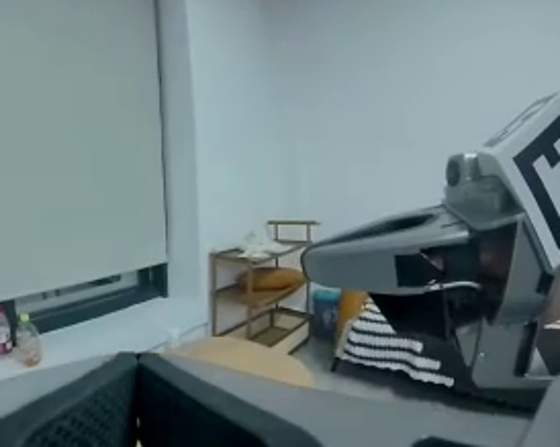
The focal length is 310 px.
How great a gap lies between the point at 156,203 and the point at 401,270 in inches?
61.60

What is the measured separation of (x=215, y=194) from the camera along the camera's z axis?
1.70 meters

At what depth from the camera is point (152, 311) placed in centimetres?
154.9

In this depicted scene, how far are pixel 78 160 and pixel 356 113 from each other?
188.8cm

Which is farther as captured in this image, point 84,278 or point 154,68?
point 154,68

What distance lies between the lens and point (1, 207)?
820mm

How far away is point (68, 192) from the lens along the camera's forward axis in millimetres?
1090

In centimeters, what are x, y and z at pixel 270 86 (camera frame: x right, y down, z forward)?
(-1.8, -100.6, 225.8)

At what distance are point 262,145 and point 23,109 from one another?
1.53 metres

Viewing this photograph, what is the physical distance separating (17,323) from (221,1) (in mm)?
2163

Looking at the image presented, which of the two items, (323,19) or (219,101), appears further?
(323,19)

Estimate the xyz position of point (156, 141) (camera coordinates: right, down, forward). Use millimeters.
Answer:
(-641, -451, 1547)

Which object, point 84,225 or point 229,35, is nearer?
point 84,225

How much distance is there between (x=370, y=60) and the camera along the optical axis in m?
2.17

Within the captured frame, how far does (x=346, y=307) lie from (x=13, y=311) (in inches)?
63.90

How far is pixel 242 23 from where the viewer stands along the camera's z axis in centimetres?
192.9

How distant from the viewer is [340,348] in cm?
174.0

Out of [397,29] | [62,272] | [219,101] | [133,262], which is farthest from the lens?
[397,29]

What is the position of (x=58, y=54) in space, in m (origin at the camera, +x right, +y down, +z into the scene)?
(-0.888, -0.762, 0.977)

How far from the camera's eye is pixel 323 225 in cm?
247.0

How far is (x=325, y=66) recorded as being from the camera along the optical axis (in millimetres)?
2283

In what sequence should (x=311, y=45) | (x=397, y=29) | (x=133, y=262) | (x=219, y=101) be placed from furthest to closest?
(x=311, y=45) → (x=397, y=29) → (x=219, y=101) → (x=133, y=262)

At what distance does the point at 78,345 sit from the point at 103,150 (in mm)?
922
